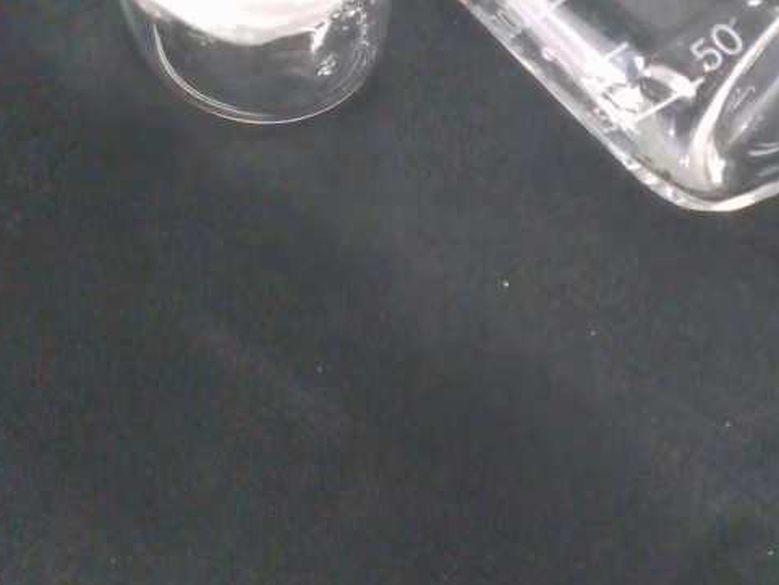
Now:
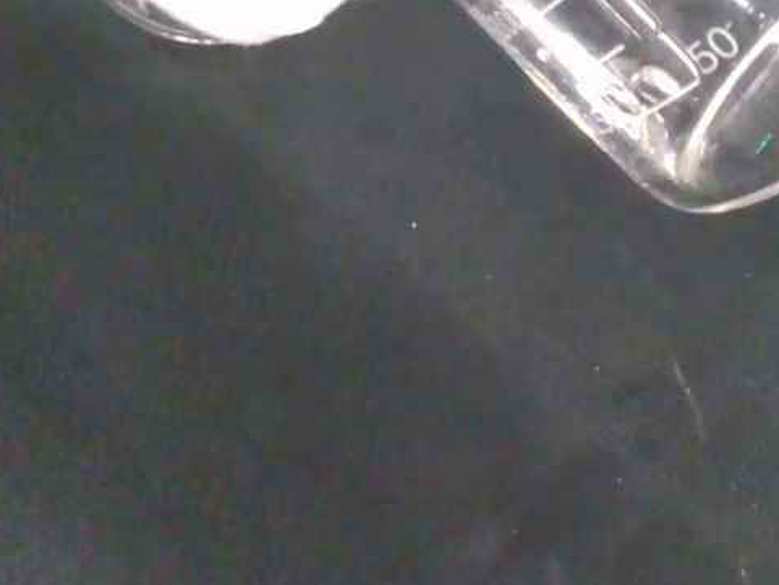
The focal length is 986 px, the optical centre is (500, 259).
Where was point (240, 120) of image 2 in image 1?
[315, 194]
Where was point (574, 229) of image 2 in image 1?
[682, 273]
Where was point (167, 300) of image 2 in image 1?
[251, 384]
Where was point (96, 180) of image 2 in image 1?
[173, 267]
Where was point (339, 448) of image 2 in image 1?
[444, 532]
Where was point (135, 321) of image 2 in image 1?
[218, 409]
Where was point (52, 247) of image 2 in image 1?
[132, 338]
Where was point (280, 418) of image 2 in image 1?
[378, 503]
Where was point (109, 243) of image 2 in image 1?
[189, 330]
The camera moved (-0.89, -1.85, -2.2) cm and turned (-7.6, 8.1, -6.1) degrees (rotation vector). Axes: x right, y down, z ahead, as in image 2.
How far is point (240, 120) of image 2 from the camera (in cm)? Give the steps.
Match in image 1: (315, 194)
Lens distortion: small
Without the rotation = (315, 194) rotated by (7.6, -8.1, 6.1) degrees = (176, 27)
Disparity in y = 27 - 120 = -93 px
Pixels from centre = 27 - 259 = -232 px
Depth = (focal length * move down - pixels from centre * move ahead) / disparity = (986 * (-1.85) - (-232) * (-2.2)) / (-93) = (-1824.1 - 510.4) / (-93) = -2334.5 / (-93) = 25.1 cm
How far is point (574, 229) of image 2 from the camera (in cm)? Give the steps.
Match in image 1: (682, 273)
Lens distortion: small
Without the rotation = (682, 273) rotated by (7.6, -8.1, 6.1) degrees = (546, 154)
Disparity in y = 154 - 229 = -75 px
Pixels from centre = 154 - 259 = -105 px
Depth = (focal length * move down - pixels from centre * move ahead) / disparity = (986 * (-1.85) - (-105) * (-2.2)) / (-75) = (-1824.1 - 231) / (-75) = -2055.1 / (-75) = 27.4 cm
